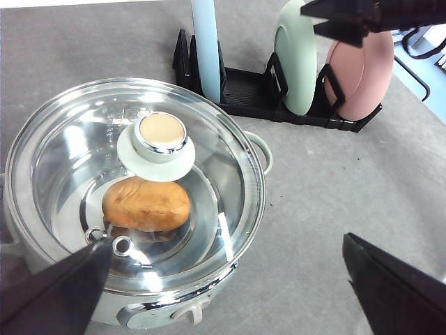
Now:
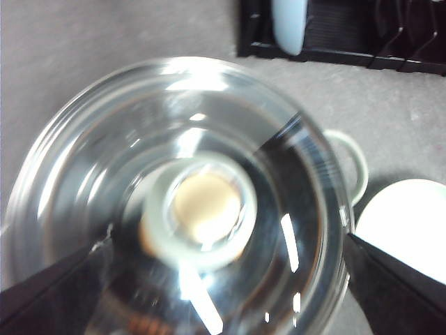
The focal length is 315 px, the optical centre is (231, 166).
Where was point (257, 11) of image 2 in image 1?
[188, 72]
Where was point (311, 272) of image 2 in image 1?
[240, 217]
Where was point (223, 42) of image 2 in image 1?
hidden
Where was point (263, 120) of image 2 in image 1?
[197, 123]
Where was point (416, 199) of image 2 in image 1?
[321, 206]
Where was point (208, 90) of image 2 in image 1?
[157, 101]
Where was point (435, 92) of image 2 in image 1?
[321, 137]
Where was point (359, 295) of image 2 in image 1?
on the gripper
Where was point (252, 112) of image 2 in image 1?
[189, 117]
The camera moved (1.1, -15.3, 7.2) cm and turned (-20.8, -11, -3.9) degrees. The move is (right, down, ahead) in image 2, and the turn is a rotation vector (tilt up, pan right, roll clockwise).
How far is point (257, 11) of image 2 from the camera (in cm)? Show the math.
Match in image 1: (188, 72)
Lens distortion: small
Without the rotation = (188, 72) rotated by (20.8, 11, 3.9) degrees = (259, -75)
Shift in y = -75 - 11 = -86 px
Pixels from centre = -75 - 166 = -241 px
Depth = (focal length * move down - pixels from centre * move ahead) / shift = (315 * (-15.3) - (-241) * 7.2) / (-86) = (-4819.5 - (-1735.2)) / (-86) = -3084.3 / (-86) = 35.9 cm
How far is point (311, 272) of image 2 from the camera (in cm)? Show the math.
Match in image 1: (240, 217)
Lens distortion: small
Without the rotation = (240, 217) rotated by (20.8, 11, 3.9) degrees = (303, 104)
Shift in y = 104 - 272 = -168 px
Pixels from centre = 104 - 166 = -62 px
Depth = (focal length * move down - pixels from centre * move ahead) / shift = (315 * (-15.3) - (-62) * 7.2) / (-168) = (-4819.5 - (-446.4)) / (-168) = -4373.1 / (-168) = 26.0 cm
